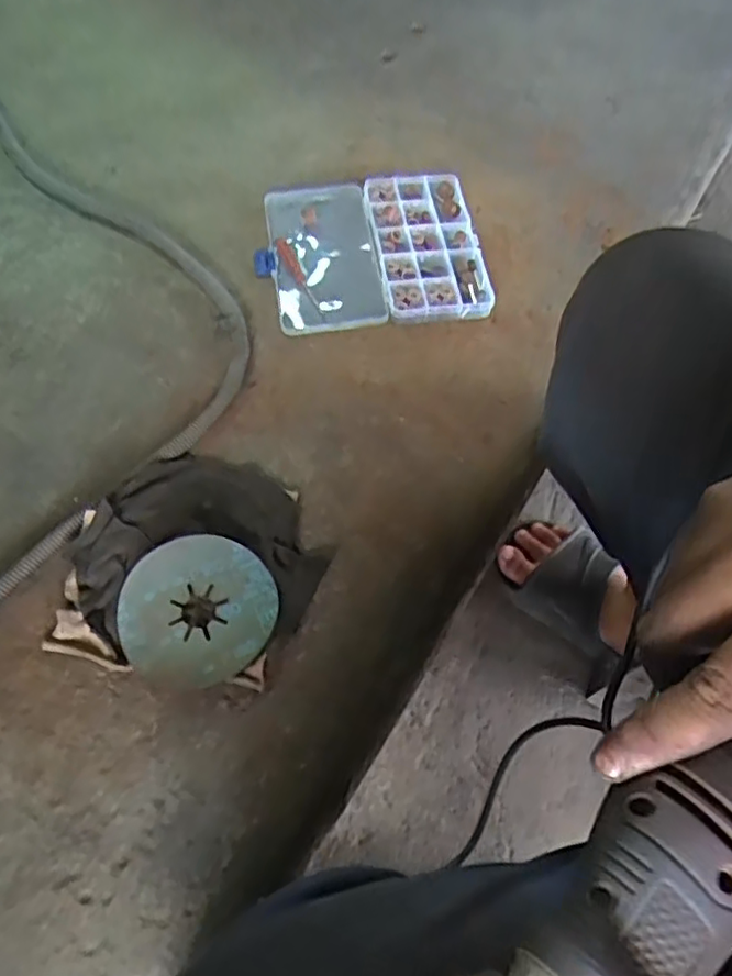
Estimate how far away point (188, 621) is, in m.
0.482
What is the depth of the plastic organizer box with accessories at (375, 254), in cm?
66.4
